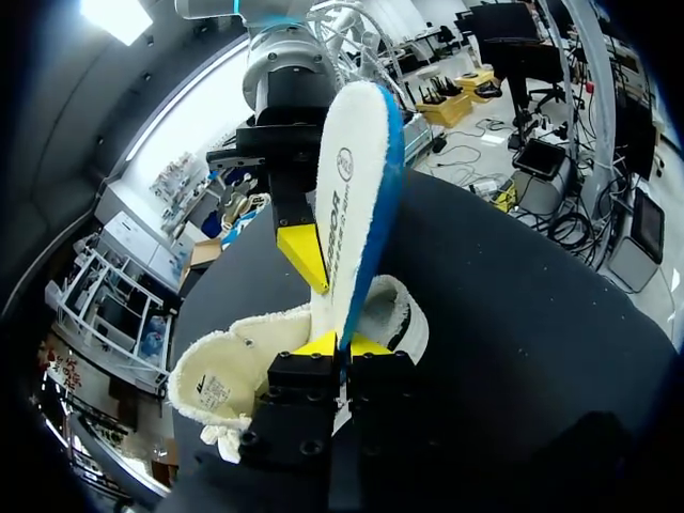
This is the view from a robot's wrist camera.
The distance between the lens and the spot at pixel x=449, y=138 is 1.602 m.
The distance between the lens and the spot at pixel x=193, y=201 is 3.532 m.
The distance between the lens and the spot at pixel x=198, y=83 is 2.774 m.
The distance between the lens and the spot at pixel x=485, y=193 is 1.085 m.
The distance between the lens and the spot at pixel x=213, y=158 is 0.123 m.
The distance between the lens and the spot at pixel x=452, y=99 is 1.543 m.
